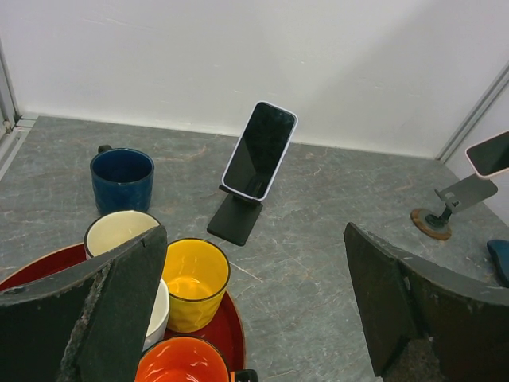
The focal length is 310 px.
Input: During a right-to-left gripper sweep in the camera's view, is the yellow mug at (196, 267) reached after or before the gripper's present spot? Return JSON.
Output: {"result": "after"}
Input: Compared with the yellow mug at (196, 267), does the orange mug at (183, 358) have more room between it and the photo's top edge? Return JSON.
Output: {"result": "yes"}
